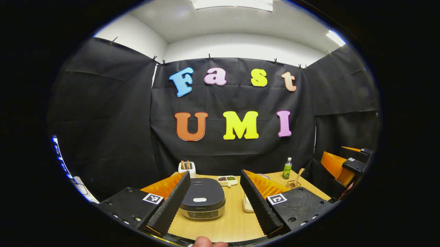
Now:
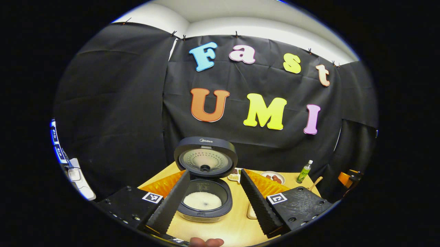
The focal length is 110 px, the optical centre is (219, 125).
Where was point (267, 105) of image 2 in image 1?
[241, 120]
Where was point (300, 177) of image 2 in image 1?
[285, 173]
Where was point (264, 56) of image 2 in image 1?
[234, 76]
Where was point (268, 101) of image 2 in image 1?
[242, 116]
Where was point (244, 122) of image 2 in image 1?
[224, 137]
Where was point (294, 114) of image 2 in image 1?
[266, 123]
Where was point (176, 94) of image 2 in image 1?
[161, 119]
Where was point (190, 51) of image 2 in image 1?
[170, 77]
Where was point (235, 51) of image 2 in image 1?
[209, 75]
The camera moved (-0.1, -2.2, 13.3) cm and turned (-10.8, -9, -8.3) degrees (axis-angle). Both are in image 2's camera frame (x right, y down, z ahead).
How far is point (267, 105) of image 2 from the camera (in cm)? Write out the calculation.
Same point in image 1: (241, 120)
Lens distortion: too large to triangulate
Depth ≈ 77.1 cm
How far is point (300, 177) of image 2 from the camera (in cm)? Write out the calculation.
Same point in image 1: (285, 173)
Lens distortion: too large to triangulate
Depth ≈ 48.7 cm
